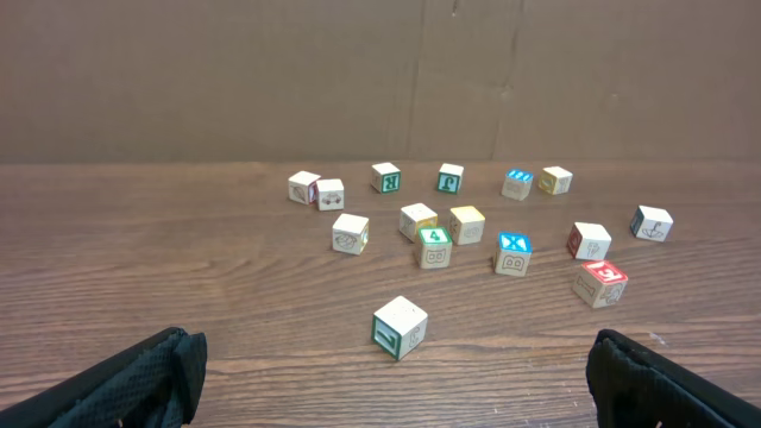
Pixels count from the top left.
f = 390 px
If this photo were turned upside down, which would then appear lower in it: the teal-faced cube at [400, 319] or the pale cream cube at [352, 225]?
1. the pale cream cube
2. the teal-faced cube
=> 1.
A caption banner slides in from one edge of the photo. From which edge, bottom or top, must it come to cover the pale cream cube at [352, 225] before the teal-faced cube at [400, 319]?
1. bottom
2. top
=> 2.
